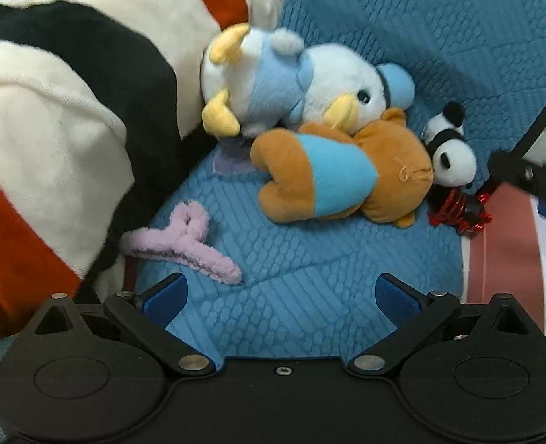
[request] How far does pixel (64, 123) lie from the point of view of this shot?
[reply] Maybe 16.2 centimeters.
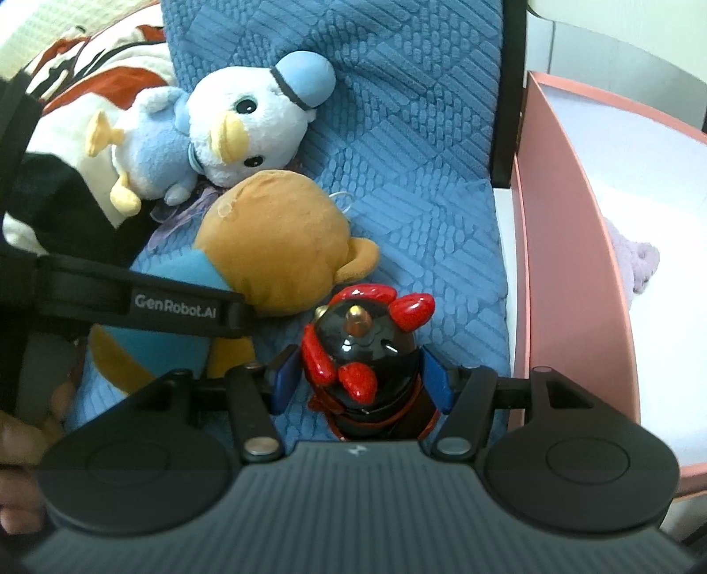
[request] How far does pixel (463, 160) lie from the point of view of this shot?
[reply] Maybe 30.9 centimeters.
